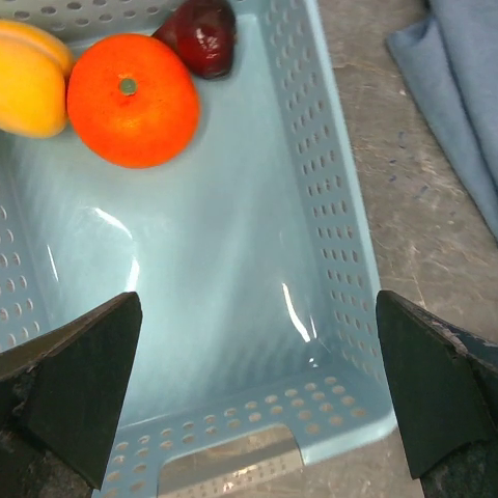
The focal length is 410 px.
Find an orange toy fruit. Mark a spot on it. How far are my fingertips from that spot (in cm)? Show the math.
Where the fingertips would meet: at (256, 300), depth ≈ 14.9 cm
Orange toy fruit: at (133, 98), depth ≈ 22.0 cm
Ahead = object depth - fingertip depth = 22.0 - 14.9 = 7.1 cm
Right of the fingertips ≈ -6.8 cm
Down from the fingertips ≈ -10.1 cm
Distance = √(ahead² + right² + down²) = √(7.1² + (-6.8)² + (-10.1)²) = 14.1 cm
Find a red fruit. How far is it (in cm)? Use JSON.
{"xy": [199, 31], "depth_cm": 23.5}
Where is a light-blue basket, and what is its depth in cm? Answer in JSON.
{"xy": [239, 239], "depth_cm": 29.0}
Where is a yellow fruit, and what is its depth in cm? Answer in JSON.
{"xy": [8, 67], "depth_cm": 21.0}
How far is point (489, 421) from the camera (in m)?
0.075
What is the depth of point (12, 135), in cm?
26.0
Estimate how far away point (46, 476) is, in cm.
8.3
